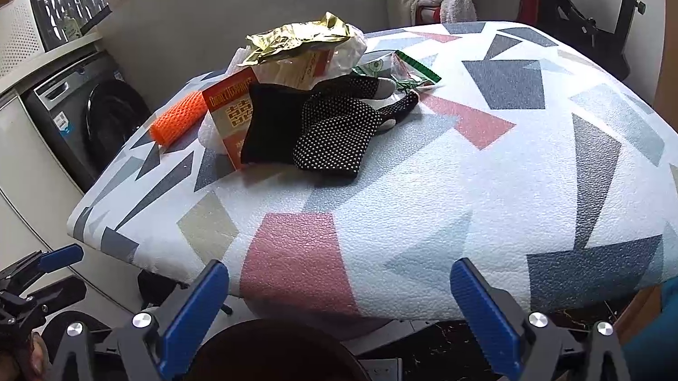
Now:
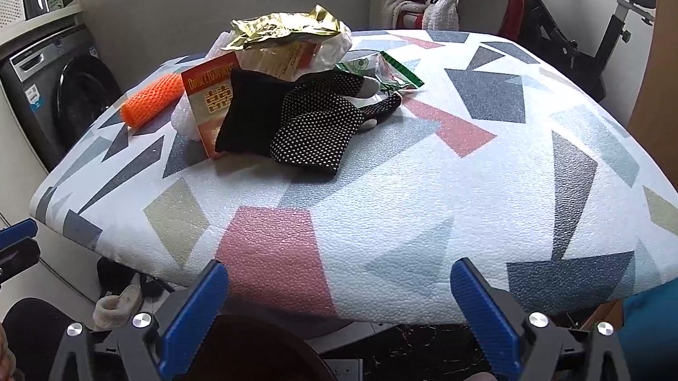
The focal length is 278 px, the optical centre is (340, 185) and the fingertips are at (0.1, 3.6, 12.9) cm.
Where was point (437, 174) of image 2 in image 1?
[456, 168]
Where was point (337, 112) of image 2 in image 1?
[355, 115]
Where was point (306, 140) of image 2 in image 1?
[326, 146]
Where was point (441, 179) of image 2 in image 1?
[459, 174]
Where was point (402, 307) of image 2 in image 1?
[422, 303]
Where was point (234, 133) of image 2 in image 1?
[257, 145]
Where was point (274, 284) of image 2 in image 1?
[299, 286]
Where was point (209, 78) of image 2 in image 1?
[229, 94]
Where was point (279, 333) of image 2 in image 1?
[314, 335]
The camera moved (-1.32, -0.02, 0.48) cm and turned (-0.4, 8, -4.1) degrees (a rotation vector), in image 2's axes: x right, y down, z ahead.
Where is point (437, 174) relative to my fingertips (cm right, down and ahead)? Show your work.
Same point in image 1: (456, 168)
Lens distortion: too large to triangulate
Depth by eye ≈ 19.3 cm
Right of the camera ≈ 7.1 cm
Down from the camera ≈ -0.8 cm
Offset = (right, down, depth) − fingertips = (7.1, -0.8, 19.3) − (0.1, 3.6, 12.9) = (7.0, -4.4, 6.4) cm
Is that point where the fingertips would close? no
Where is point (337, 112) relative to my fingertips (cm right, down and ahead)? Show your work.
Same point in image 1: (355, 115)
Lens distortion: small
With the camera's turn undone = (355, 115) rotated by (0.4, -8, 4.1) degrees = (321, 113)
Disparity in x = 321 − 337 = -16 px
Pixels from centre = 321 − 340 = -19 px
Depth = (focal length × move right − pixels from centre × move ahead) ÷ disparity = (278 × (-1.32) − (-19) × 0.48) ÷ (-16) = (-366.96 − (-9.12)) ÷ (-16) = -357.84 ÷ (-16) = 22.4 cm
Right of the camera ≈ -0.3 cm
Down from the camera ≈ -6.1 cm
Offset = (right, down, depth) − fingertips = (-0.3, -6.1, 22.4) − (0.1, 3.6, 12.9) = (-0.4, -9.7, 9.5) cm
Is that point where the fingertips would close? no
